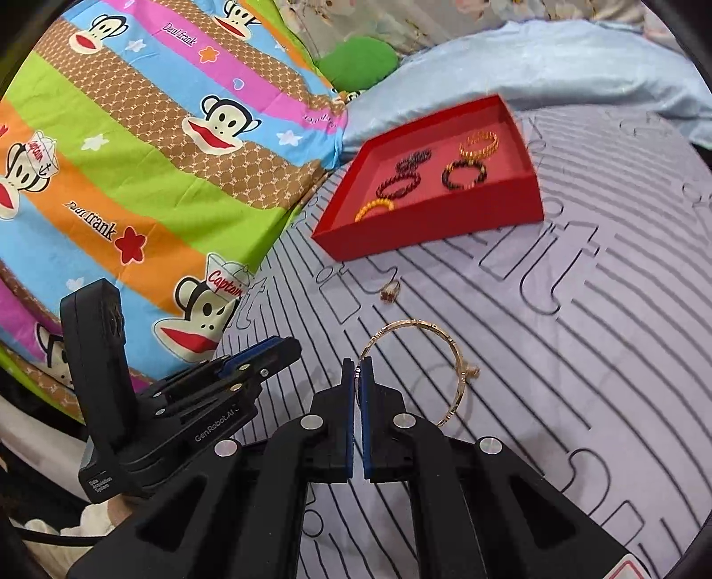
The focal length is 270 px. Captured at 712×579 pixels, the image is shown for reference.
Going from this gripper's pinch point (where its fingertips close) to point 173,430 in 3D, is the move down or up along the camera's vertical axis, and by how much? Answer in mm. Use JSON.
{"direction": "down", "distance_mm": 23}

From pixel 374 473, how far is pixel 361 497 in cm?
13.1

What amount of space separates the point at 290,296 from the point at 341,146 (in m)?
0.409

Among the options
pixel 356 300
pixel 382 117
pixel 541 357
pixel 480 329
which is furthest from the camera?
pixel 382 117

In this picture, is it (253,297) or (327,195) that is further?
(327,195)

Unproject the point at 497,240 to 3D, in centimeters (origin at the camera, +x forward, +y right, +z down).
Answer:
(21.2, 12.0, -5.1)

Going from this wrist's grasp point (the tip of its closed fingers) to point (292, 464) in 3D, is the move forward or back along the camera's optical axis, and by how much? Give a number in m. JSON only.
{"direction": "back", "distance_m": 0.070}

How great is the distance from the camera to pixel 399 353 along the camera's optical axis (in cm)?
21.5

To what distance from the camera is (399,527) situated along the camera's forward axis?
13.1 centimetres

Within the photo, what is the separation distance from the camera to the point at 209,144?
0.499m

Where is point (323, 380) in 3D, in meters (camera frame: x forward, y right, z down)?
(0.247, -0.032, 0.075)

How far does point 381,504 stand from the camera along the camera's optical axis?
0.148 meters

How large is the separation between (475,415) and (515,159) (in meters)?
0.276

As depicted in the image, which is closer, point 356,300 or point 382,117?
point 356,300

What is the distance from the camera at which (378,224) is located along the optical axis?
25.7 cm

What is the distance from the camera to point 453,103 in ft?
1.266

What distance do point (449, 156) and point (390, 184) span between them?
0.314 ft

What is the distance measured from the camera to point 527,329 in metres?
0.160

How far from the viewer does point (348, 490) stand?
167 mm

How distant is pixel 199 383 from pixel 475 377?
0.193 meters

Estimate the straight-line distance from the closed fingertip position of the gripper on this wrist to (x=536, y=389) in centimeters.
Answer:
10.9

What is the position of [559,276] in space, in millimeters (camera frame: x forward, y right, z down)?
(161, 147, -17)

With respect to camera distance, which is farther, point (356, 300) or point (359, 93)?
point (359, 93)

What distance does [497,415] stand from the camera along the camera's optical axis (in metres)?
0.143

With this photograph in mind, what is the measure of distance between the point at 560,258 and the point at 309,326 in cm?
25.4

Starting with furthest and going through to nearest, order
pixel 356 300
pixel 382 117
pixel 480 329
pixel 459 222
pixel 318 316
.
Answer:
1. pixel 382 117
2. pixel 318 316
3. pixel 356 300
4. pixel 459 222
5. pixel 480 329

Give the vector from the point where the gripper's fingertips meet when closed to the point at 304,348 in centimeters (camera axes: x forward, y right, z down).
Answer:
(15.8, -5.8, 1.5)
